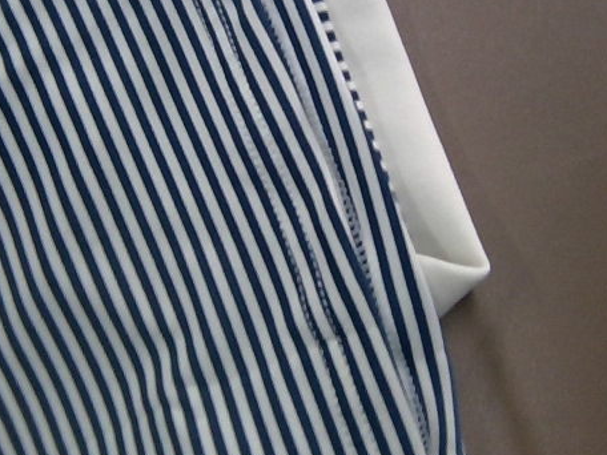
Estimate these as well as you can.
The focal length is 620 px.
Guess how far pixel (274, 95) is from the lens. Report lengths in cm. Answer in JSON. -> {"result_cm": 18.9}
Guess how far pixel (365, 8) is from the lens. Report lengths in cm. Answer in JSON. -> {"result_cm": 19.3}
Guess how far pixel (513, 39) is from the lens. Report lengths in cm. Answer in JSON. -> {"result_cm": 20.0}
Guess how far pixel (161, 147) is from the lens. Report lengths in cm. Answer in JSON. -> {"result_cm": 19.0}
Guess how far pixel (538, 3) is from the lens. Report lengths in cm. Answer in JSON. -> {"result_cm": 20.1}
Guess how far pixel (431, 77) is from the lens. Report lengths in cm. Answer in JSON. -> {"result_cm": 19.9}
